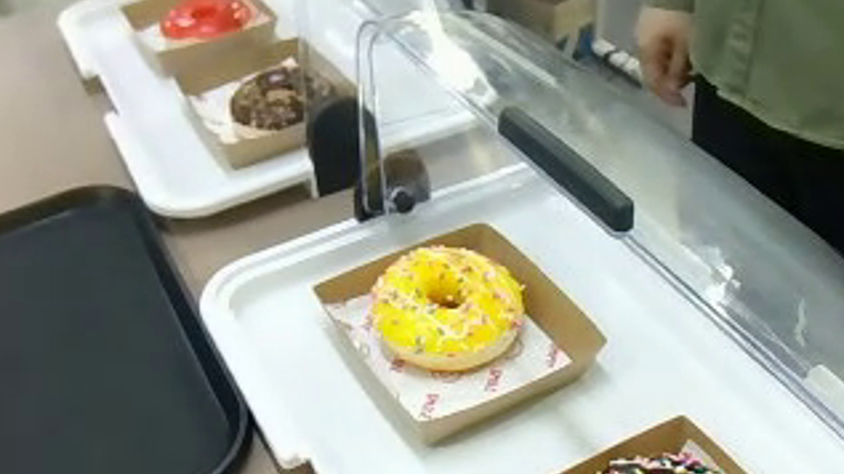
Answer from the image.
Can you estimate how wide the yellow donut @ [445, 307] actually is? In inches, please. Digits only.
3.4
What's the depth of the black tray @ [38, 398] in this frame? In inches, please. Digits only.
22.8
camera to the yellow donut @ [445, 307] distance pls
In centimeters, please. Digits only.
58.3
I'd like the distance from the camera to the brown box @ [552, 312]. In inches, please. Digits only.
23.0
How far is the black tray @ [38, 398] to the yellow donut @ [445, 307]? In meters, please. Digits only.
0.262
